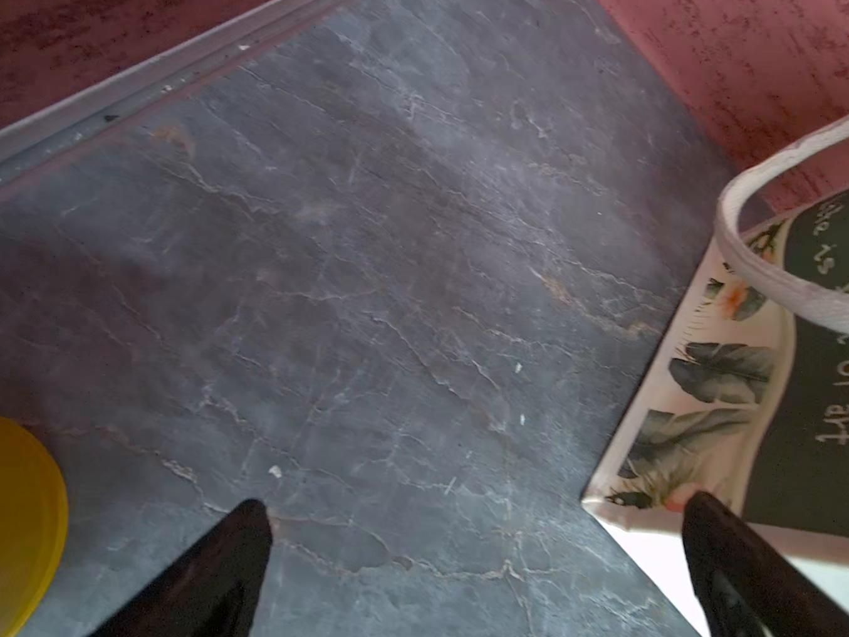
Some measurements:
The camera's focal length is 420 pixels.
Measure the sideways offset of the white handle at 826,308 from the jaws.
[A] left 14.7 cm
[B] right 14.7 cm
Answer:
B
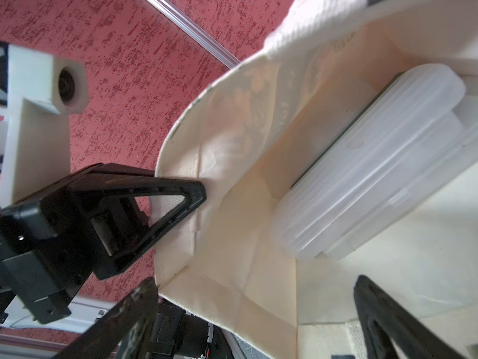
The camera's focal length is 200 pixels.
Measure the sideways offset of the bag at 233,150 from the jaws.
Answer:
left 1.6 cm
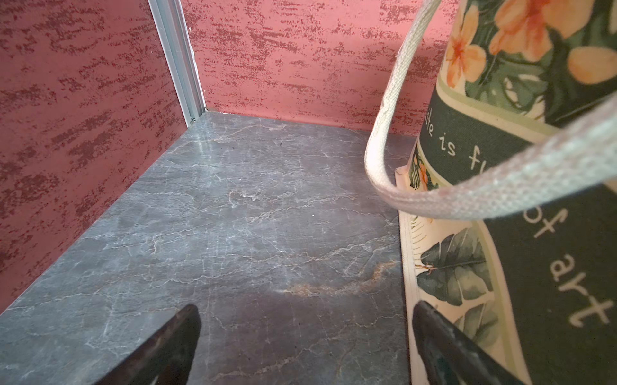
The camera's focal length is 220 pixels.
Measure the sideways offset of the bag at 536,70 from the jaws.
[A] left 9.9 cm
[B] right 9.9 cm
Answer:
B
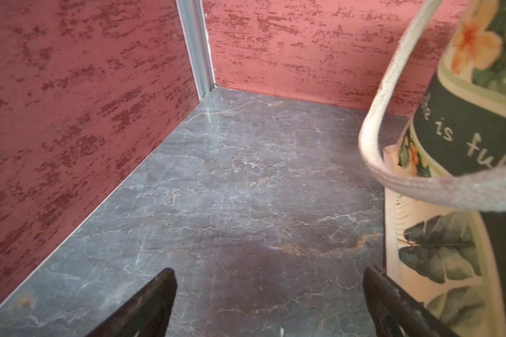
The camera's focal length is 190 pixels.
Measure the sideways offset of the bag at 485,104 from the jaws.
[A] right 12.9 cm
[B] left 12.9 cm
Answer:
A
